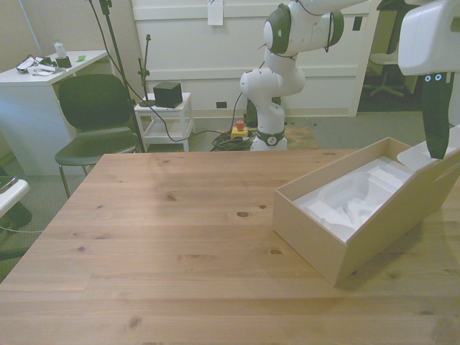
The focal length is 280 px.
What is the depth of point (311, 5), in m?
0.63
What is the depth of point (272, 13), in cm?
72.5
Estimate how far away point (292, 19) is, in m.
0.71
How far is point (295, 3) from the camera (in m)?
0.69
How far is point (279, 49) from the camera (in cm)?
75.3
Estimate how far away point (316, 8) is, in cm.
63.8
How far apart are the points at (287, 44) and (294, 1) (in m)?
0.10
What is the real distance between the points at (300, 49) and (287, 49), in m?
0.04
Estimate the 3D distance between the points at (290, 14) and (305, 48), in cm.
10.4
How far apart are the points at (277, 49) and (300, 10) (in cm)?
10.4
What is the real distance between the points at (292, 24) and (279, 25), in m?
0.03
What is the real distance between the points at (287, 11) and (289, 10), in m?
0.004
